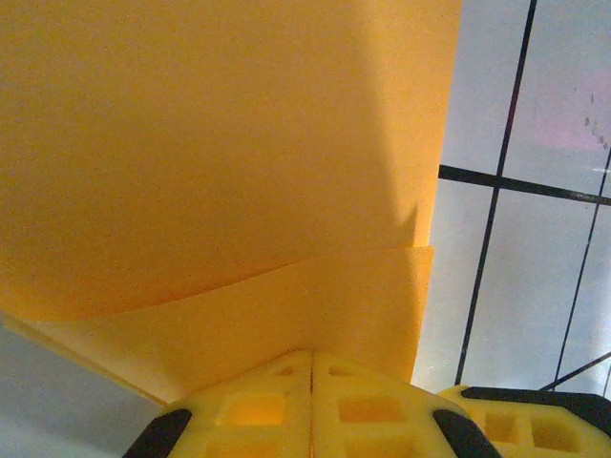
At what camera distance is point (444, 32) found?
10.0 centimetres

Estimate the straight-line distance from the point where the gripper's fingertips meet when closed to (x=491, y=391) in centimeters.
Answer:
5.8

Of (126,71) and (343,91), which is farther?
(343,91)

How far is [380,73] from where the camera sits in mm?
90

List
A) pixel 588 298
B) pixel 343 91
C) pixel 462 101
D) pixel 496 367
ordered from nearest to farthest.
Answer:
pixel 343 91, pixel 462 101, pixel 496 367, pixel 588 298

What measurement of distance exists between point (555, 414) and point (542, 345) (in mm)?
100

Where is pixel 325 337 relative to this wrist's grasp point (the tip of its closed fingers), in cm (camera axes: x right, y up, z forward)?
(0.4, 0.8, 0.1)

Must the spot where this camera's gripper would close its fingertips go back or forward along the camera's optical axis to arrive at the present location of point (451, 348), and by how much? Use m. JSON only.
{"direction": "forward", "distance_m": 0.040}

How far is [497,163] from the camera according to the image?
0.127 metres

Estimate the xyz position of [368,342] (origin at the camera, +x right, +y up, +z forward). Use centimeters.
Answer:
(1.8, -3.1, 10.5)

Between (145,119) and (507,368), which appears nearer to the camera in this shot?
(145,119)

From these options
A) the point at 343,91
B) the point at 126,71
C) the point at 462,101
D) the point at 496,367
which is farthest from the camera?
the point at 496,367

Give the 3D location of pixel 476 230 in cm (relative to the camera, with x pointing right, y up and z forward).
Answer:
(5.9, 0.0, 12.8)

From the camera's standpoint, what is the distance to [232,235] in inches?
2.98

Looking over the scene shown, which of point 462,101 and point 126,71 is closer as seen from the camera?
point 126,71

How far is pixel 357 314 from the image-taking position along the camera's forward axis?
100 mm

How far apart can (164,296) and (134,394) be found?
2.0 cm

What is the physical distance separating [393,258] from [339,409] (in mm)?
49

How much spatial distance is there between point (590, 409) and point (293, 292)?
8.4 centimetres

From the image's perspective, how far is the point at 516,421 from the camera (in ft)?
0.323

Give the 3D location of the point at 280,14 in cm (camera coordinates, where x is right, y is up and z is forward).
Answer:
(-0.5, 4.2, 7.2)

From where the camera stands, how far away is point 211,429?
58 mm

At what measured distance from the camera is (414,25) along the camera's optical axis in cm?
9.3

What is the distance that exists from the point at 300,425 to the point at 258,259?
0.034 m

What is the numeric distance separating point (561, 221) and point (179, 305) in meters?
0.170

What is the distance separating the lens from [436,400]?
0.220 ft

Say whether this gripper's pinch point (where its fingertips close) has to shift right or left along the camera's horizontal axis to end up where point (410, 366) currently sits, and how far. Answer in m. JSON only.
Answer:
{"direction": "right", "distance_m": 0.032}
